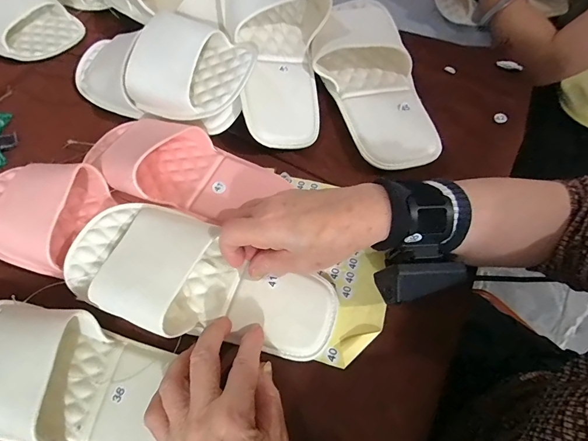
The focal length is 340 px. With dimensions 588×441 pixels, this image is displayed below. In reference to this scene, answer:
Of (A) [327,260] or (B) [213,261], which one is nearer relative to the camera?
(A) [327,260]

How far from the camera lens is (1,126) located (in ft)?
1.306

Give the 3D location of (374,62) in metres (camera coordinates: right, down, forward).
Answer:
(0.099, -0.197, 0.424)

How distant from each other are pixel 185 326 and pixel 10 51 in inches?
18.18

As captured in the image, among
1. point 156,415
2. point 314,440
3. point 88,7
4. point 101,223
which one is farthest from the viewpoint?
point 88,7

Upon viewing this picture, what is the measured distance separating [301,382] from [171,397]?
10.3 cm

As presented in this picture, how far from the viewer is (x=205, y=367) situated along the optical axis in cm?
23.0

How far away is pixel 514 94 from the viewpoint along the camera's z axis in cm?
41.0

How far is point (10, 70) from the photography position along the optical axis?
439 millimetres

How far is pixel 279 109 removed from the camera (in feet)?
1.207

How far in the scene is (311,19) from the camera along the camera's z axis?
0.411 m

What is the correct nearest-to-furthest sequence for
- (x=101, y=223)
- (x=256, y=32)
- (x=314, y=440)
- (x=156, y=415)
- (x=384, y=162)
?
(x=156, y=415), (x=314, y=440), (x=101, y=223), (x=384, y=162), (x=256, y=32)

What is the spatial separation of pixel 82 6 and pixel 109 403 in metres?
0.551

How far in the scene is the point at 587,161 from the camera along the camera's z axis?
720 mm

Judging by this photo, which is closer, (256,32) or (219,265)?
(219,265)

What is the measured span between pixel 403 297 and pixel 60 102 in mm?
471

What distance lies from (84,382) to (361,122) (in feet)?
1.182

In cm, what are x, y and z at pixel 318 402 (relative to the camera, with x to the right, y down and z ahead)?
(1.9, 14.7, 27.4)

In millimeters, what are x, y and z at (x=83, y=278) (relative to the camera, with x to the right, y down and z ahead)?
(-183, 50, 284)

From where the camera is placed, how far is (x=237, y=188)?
13.56 inches

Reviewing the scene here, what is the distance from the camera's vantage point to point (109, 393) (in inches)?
10.36

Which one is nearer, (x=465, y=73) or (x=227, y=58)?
(x=227, y=58)

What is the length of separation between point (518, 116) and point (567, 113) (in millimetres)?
412
